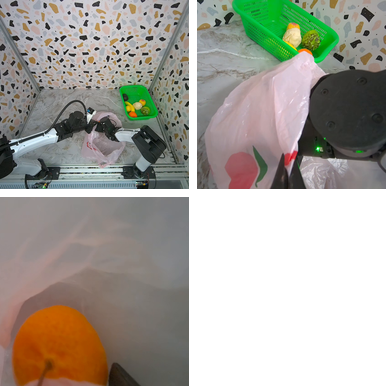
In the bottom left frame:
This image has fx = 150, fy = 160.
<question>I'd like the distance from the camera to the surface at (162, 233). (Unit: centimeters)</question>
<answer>about 13.3cm</answer>
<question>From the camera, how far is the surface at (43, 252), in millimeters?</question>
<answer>about 147mm</answer>
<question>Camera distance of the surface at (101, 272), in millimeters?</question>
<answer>about 134mm</answer>
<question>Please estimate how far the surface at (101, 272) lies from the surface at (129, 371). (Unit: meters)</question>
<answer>about 0.069m</answer>
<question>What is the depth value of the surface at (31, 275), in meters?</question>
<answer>about 0.144m</answer>
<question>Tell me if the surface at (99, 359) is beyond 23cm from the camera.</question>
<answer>nope</answer>
